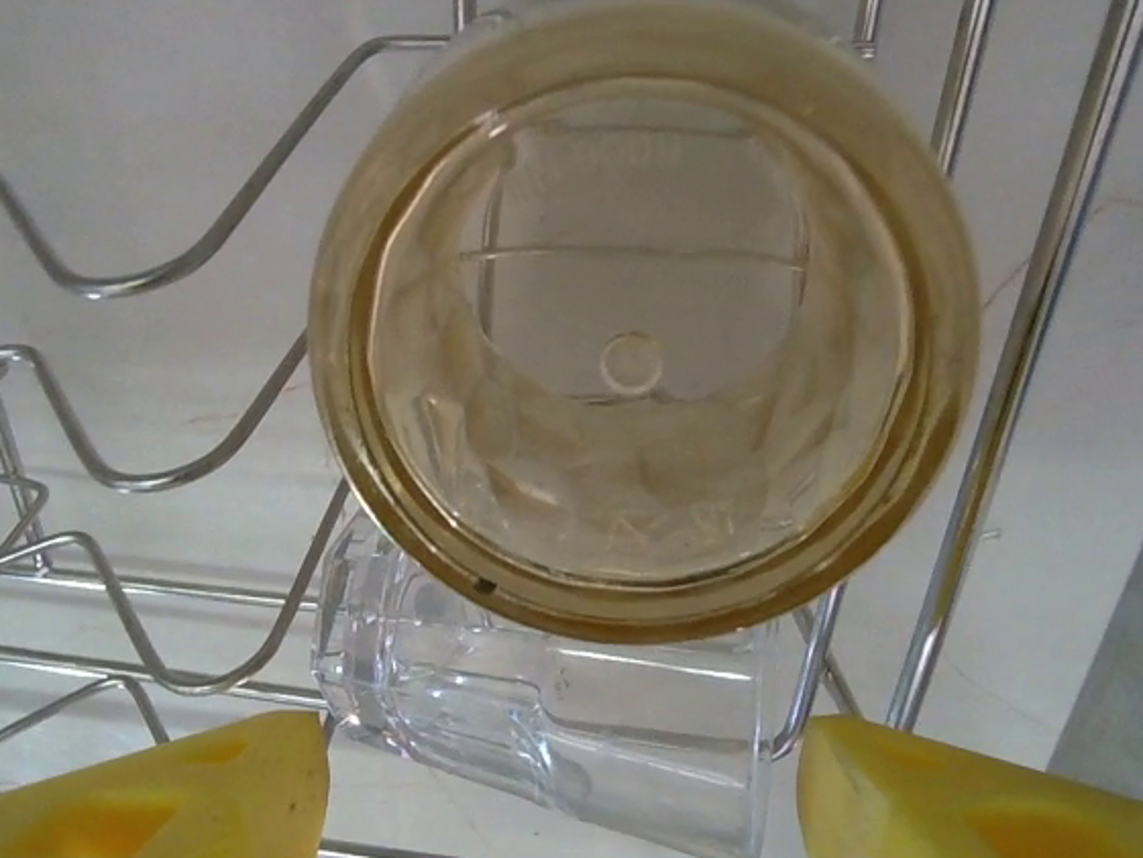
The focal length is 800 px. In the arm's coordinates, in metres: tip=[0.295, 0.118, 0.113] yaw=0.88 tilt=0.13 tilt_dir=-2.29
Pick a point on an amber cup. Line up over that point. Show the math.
Amber cup: pixel (648, 312)
Going straight down, the gripper lands at: (585, 623)
Error right in the picture ~ 0.005 m
Error up in the picture ~ 0.026 m
Picture right, in the arm's axes = (cos(yaw), sin(yaw)) = (cos(0.88), sin(0.88)) = (0.637, 0.771)
Picture up, in the arm's axes = (-sin(yaw), cos(yaw)) = (-0.771, 0.637)
Move = error right * picture right + error up * picture up = 0.005 * (0.637, 0.771) + 0.026 * (-0.771, 0.637) = (-0.017, 0.020) m
Target = tip + move = (0.295, 0.118) + (-0.017, 0.020) = (0.278, 0.138) m
Length of the move = sqrt((-0.017)**2 + 0.020**2) = 0.026 m
Lined up to begin with (within 0.02 m)? 0.026 >= 0.02, so no
